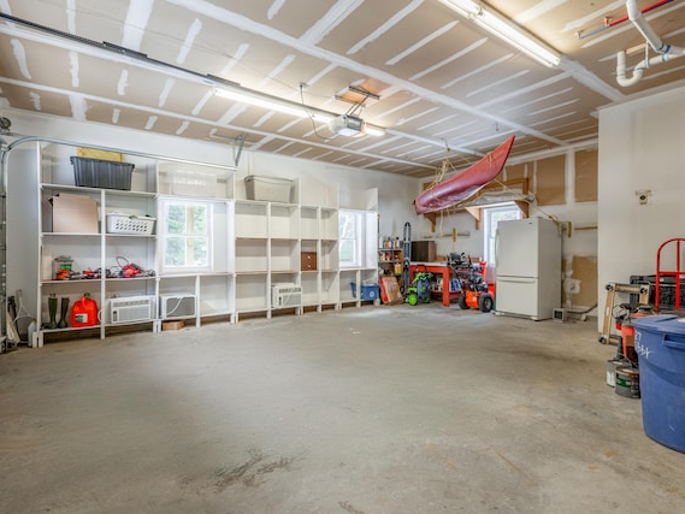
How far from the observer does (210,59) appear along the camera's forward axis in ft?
12.0

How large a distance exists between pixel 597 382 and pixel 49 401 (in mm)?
4514

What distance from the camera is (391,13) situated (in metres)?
2.92

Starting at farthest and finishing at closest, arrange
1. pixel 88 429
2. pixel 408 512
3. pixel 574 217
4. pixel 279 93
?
pixel 574 217
pixel 279 93
pixel 88 429
pixel 408 512

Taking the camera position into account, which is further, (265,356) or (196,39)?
(265,356)

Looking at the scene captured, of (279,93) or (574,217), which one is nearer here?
(279,93)

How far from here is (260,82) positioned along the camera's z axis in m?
4.17

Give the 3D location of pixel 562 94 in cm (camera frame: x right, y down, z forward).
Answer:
(268, -198, 437)

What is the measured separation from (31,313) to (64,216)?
4.55ft

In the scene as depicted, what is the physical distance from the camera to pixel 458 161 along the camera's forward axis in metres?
7.72

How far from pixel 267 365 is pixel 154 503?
207 centimetres

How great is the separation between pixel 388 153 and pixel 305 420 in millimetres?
5679

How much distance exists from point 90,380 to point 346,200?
229 inches

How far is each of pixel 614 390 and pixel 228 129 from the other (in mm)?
5732

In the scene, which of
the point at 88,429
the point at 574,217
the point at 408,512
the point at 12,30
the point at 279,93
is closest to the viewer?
the point at 408,512

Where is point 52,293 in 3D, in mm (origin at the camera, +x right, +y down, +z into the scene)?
(-3969, 493, 5078)

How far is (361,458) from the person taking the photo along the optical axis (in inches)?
79.7

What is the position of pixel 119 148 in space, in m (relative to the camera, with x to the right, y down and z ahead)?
(-3.38, -1.65, 5.61)

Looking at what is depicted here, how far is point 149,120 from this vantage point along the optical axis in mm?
5321

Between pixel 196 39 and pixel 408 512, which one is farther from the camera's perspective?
pixel 196 39

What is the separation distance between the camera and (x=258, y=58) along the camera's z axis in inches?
143

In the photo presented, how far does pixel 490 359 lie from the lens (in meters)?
3.84

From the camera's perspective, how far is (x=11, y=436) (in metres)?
2.34
